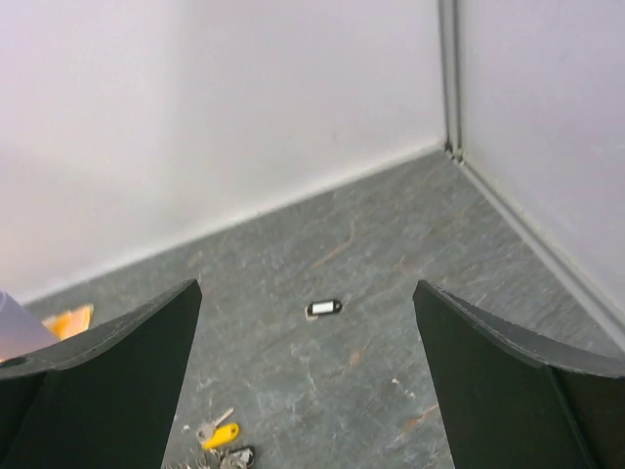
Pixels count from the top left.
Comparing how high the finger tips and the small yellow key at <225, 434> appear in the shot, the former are higher.
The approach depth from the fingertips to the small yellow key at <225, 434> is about 33 millimeters.
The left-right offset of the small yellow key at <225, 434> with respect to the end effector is 100 millimeters left.
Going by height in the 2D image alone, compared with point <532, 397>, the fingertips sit higher.
